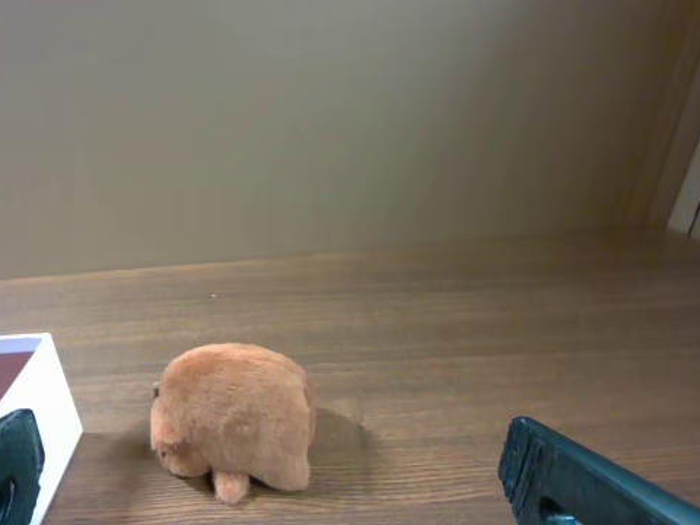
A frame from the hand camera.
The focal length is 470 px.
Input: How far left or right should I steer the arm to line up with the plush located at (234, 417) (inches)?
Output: The TCP must translate sideways to align with the plush located at (234, 417), by 1.1 inches to the left.
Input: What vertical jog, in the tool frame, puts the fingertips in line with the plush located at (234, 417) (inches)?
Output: In the gripper frame, the vertical correction needed to align with the plush located at (234, 417) is 5.0 inches down.
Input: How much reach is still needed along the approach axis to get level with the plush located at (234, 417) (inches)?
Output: Moving straight along its axis, the tool tip reaches the level of the plush located at (234, 417) after 5.6 inches.
